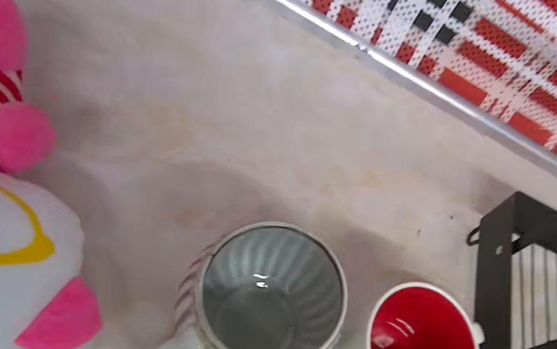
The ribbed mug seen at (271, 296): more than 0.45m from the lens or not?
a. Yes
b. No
b. No
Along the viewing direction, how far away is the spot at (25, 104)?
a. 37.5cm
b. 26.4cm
b. 26.4cm
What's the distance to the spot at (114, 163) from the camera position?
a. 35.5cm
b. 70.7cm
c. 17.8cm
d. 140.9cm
a. 35.5cm
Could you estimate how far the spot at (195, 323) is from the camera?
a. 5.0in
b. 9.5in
b. 9.5in
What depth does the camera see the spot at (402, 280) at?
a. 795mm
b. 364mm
b. 364mm
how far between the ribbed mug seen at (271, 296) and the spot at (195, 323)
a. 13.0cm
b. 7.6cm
b. 7.6cm
